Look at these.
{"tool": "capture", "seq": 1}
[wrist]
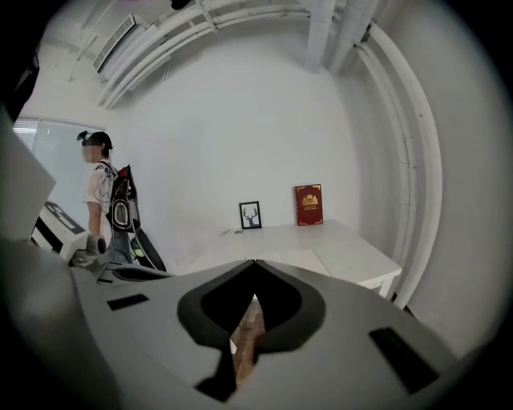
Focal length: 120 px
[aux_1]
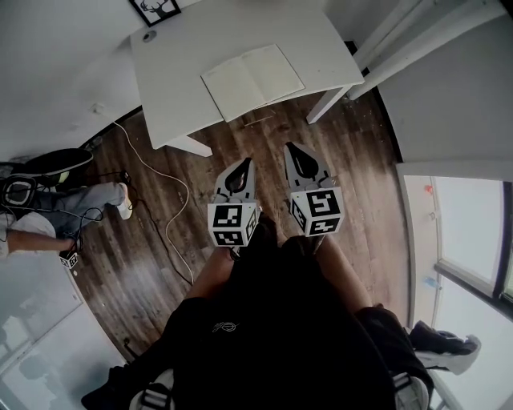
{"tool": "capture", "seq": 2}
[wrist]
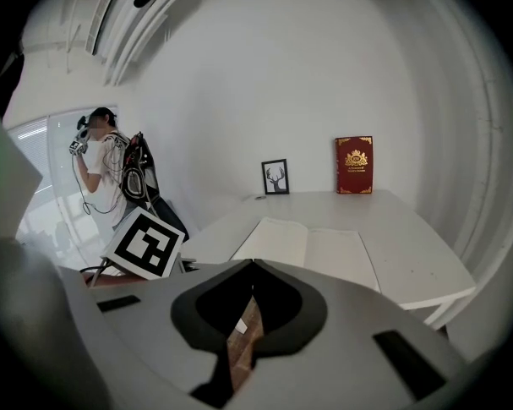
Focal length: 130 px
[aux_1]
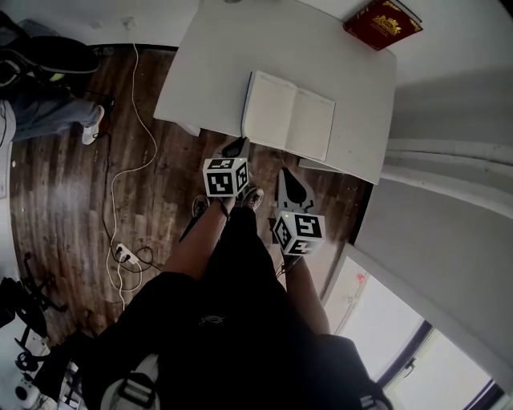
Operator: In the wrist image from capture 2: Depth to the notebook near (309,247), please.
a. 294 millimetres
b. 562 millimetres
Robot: a
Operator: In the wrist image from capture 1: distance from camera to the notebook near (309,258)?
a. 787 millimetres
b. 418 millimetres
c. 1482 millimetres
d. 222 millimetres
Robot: b
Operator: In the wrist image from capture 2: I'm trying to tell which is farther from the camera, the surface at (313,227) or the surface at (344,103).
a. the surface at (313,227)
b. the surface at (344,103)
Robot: b
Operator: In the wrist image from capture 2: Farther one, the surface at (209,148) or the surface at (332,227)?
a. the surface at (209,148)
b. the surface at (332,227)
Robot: a
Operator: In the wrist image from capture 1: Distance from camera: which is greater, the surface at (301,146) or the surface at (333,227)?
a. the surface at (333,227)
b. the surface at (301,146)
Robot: b
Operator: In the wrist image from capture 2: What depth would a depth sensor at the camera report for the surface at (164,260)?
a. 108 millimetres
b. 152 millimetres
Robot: a
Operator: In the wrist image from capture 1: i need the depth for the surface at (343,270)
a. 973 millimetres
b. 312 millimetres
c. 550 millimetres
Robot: b
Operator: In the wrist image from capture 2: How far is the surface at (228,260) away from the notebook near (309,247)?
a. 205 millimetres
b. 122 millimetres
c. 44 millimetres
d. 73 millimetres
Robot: a
